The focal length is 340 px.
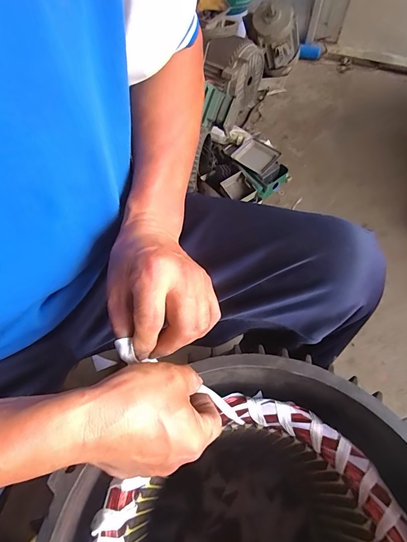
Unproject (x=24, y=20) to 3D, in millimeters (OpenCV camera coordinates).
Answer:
(-98, -137, 186)

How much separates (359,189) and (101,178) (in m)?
0.977

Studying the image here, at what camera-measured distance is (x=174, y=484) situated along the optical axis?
657 mm

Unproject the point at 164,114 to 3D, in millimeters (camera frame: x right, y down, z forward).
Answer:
(-39, -157, 343)

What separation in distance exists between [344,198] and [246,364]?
0.866m

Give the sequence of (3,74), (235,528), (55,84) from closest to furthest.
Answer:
(3,74) < (55,84) < (235,528)

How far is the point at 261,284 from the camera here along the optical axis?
0.361 meters

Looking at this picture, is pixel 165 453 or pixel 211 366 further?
pixel 211 366

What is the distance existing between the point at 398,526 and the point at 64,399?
1.037ft

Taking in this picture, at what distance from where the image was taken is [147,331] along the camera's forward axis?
26.1 cm

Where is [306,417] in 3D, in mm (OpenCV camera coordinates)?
(106, 151, 353)

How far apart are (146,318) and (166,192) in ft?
0.460

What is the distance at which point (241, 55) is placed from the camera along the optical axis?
1052 millimetres

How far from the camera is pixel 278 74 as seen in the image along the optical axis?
4.189ft

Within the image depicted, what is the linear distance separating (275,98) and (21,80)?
4.337ft

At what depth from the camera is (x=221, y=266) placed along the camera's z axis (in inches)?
15.08

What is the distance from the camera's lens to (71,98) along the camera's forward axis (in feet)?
0.774

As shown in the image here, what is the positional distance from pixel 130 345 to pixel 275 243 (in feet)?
0.607

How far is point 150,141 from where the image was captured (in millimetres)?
344

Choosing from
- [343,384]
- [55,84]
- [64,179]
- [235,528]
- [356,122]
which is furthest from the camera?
[356,122]

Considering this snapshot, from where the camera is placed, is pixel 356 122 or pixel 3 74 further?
pixel 356 122

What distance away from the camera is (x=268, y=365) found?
1.103 ft

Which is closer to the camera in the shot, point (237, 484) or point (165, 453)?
point (165, 453)
